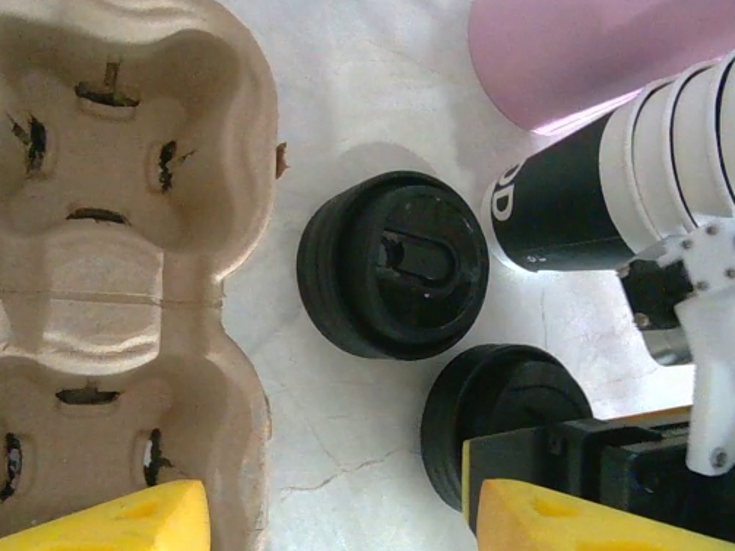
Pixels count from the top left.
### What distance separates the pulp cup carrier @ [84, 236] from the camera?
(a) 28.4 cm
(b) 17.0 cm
b

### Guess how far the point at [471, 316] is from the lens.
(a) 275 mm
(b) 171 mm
a

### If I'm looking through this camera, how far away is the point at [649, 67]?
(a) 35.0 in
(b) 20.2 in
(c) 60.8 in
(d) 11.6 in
d

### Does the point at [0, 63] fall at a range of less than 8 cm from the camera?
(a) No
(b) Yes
a

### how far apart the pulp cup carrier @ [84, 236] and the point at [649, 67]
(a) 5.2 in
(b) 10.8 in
b

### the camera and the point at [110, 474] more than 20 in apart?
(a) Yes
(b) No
b

